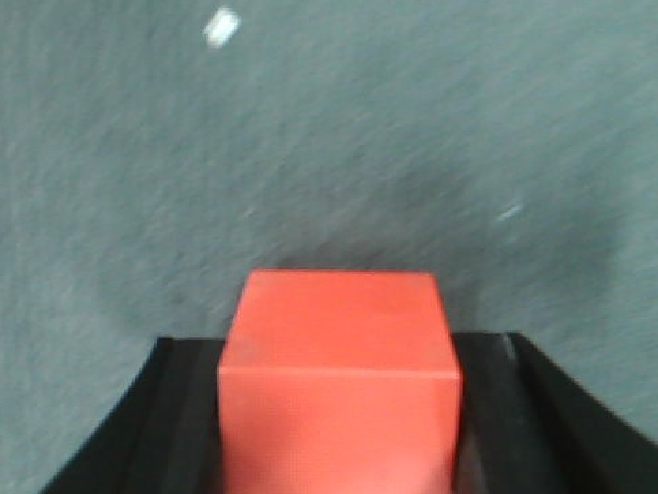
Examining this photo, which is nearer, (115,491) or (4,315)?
(115,491)

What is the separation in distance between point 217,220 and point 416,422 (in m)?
0.05

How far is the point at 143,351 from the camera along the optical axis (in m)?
0.13

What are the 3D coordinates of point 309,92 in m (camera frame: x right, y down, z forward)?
(-0.003, -0.026, 0.112)

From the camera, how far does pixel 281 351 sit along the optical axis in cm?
9.9

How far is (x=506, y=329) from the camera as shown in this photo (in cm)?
12.6

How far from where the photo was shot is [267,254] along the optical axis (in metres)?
0.12

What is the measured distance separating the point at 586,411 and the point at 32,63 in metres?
0.10

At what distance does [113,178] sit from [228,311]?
3.2cm

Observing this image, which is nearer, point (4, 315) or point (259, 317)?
point (259, 317)

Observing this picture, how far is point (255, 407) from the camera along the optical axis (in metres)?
0.10

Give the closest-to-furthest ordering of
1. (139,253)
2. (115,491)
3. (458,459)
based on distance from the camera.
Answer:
(115,491), (458,459), (139,253)

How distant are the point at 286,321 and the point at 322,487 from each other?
0.03m

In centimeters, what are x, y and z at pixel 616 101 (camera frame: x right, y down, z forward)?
(4.7, -2.4, 11.0)

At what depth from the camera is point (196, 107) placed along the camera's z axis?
0.374 ft

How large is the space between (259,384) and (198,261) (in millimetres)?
36

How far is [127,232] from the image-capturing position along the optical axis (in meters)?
0.12

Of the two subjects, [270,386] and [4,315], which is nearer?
[270,386]

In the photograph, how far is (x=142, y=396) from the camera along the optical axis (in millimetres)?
97

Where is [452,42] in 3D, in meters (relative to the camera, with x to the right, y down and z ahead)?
(0.020, -0.033, 0.108)

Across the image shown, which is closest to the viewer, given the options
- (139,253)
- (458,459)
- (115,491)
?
(115,491)

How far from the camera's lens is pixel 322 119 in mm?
114

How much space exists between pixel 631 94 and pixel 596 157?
0.01 m
